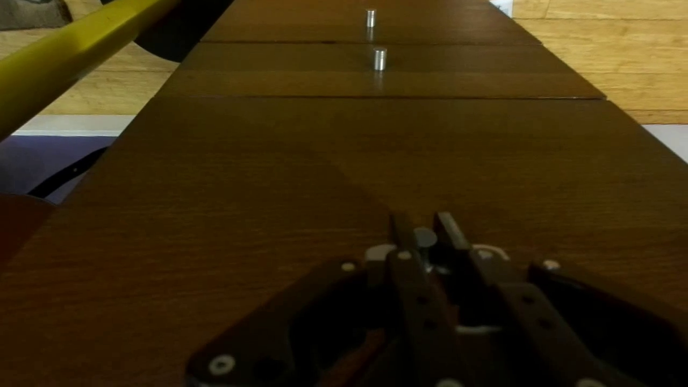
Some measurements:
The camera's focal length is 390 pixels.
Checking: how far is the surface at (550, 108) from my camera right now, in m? about 0.294 m
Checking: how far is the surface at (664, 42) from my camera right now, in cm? about 103.7 cm
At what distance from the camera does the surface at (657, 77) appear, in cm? about 109.8 cm
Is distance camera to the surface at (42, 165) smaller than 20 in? nope
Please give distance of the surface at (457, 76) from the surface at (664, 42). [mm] about 1055 mm
